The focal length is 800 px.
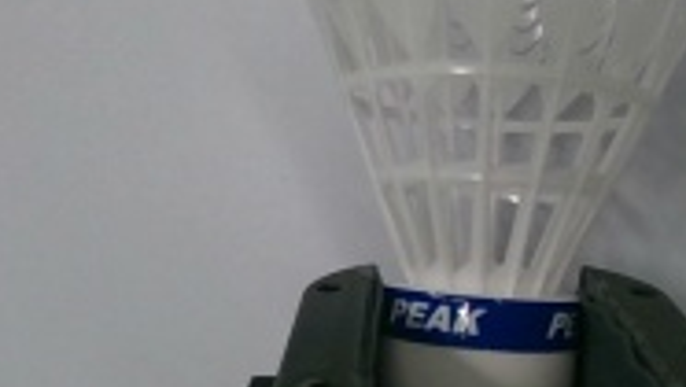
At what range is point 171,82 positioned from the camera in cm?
15.8

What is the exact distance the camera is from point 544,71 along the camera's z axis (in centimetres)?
7.5

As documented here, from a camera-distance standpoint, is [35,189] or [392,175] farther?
[35,189]

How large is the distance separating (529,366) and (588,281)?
13 mm

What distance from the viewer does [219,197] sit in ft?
0.477

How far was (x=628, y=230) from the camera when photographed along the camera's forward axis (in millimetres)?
113

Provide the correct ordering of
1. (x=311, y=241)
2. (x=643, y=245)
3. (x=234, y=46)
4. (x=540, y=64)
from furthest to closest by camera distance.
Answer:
(x=234, y=46)
(x=311, y=241)
(x=643, y=245)
(x=540, y=64)

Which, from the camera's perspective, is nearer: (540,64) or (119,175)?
(540,64)

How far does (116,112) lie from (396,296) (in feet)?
0.306

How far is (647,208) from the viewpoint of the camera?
114 millimetres

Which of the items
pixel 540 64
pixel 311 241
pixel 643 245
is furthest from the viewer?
pixel 311 241

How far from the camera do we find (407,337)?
87 millimetres

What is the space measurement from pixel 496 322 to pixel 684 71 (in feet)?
0.194

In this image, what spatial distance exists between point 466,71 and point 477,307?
0.025 m

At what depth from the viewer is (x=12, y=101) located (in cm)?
17.4

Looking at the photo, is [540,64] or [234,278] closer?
[540,64]

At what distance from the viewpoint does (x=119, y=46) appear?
16.7cm

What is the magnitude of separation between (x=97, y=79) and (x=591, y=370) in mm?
119

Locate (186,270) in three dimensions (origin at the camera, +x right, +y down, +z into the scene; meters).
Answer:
(-0.027, 0.014, 0.143)

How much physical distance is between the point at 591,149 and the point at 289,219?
0.069m

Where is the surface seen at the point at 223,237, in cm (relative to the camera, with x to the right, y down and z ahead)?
(-2.1, 0.8, 14.2)

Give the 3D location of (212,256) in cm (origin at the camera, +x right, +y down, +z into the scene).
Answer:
(-2.3, 1.1, 14.2)

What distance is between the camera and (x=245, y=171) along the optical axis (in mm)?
145
